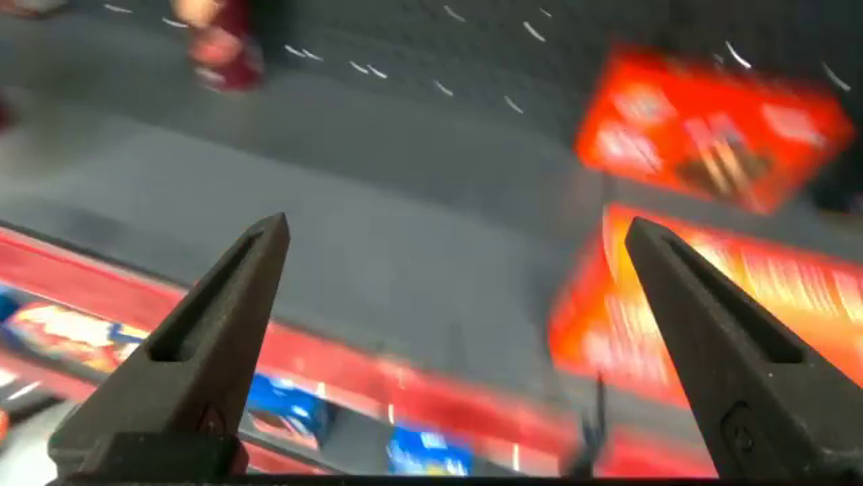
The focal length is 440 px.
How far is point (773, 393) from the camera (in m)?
0.070
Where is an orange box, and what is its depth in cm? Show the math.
Position in the image: (718, 135)
Opposite edges: (699, 196), (730, 75)
Size in pixels = √((730 − 699)² + (196 − 75)²) = 125 px
True size ≈ 10.1 cm
Depth = focal length × true size ÷ size in pixels = 440 × 10.1 ÷ 125 = 35.6 cm
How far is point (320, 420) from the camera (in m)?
0.573
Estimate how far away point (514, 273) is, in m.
0.320
